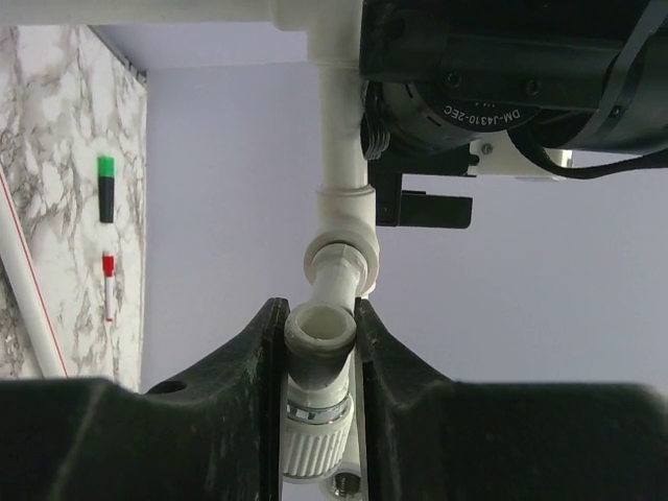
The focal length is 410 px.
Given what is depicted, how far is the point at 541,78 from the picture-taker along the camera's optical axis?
13.8 centimetres

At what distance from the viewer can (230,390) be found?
0.223 feet

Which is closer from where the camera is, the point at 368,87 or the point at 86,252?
the point at 368,87

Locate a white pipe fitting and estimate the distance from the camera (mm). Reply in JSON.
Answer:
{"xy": [341, 224], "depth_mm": 207}

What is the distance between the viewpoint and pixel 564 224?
30.76 inches

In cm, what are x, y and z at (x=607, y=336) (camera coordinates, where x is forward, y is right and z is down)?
(76.0, 50.8, 15.6)

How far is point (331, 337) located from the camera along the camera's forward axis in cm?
12.8

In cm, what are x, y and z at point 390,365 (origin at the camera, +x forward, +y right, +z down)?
(8.3, 1.1, 2.3)

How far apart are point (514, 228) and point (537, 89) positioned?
69.8cm

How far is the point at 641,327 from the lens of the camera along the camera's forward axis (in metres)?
0.761

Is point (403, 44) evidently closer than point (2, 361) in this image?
Yes

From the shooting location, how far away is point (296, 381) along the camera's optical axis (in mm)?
127

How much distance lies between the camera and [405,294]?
772 mm

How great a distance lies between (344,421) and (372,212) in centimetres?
11.4

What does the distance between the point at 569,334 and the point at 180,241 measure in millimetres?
764

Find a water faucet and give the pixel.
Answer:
[318,340]

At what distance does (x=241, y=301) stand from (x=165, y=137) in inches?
14.45

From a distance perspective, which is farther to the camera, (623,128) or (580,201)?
(580,201)

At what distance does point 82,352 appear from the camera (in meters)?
0.585
